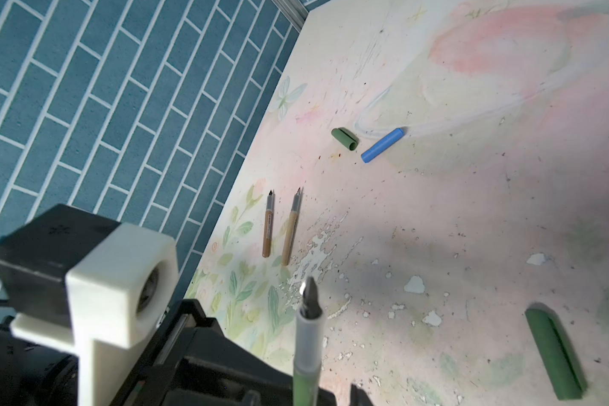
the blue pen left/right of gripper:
right
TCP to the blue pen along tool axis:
318 millimetres
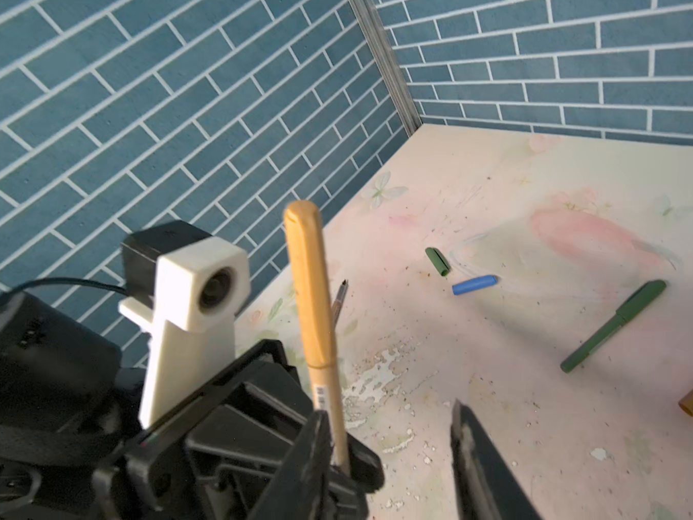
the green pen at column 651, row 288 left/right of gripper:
right
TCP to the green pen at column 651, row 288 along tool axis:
237 millimetres
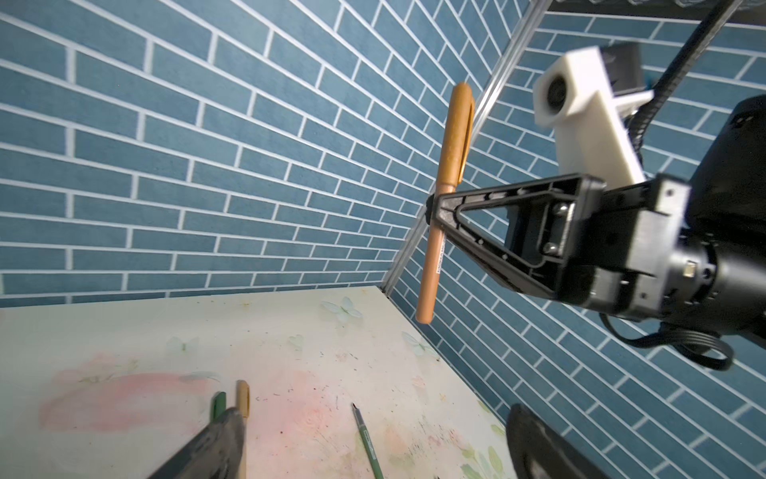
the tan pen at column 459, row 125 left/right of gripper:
right
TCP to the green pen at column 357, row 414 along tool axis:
258 millimetres
